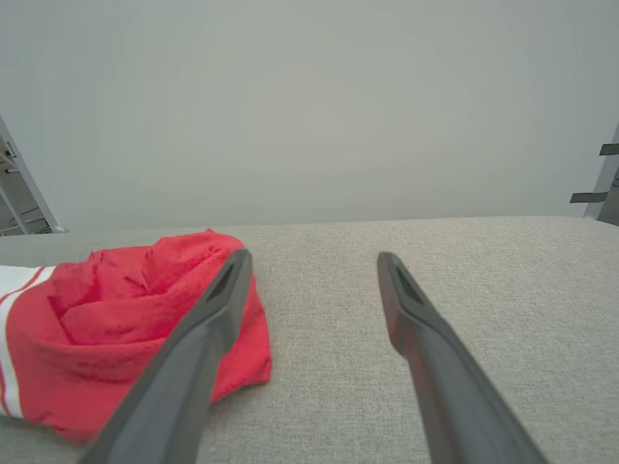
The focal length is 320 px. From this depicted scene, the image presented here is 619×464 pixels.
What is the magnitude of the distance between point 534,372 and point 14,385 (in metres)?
0.316

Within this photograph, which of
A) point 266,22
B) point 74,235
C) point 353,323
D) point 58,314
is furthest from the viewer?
point 266,22

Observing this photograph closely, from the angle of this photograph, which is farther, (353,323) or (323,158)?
(323,158)

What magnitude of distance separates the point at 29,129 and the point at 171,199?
0.322m

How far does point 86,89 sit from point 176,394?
2.343 feet

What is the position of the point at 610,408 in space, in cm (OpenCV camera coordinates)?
(18.2, 10.7, 18.5)

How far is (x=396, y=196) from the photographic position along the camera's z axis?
2.072 feet

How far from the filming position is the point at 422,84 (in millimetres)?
521

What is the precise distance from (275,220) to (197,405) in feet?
2.045

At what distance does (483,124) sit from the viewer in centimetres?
54.6

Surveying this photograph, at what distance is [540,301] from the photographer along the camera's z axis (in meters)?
0.266

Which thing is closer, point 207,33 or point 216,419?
point 216,419

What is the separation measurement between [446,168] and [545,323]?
40.3 centimetres

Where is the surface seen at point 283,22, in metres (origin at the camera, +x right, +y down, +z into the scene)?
(-0.042, -0.332, 0.492)

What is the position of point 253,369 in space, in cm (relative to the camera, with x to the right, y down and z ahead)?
(-3.5, 8.6, 19.7)

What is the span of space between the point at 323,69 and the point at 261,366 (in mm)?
482

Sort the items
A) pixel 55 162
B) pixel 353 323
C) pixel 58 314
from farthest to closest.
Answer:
pixel 55 162, pixel 353 323, pixel 58 314

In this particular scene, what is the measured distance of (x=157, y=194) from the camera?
0.681 meters

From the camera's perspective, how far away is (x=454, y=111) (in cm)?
54.0

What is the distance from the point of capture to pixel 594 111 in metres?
0.518

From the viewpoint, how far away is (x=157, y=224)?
2.369 ft

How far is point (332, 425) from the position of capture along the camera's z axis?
187 mm

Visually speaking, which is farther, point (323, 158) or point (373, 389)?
point (323, 158)
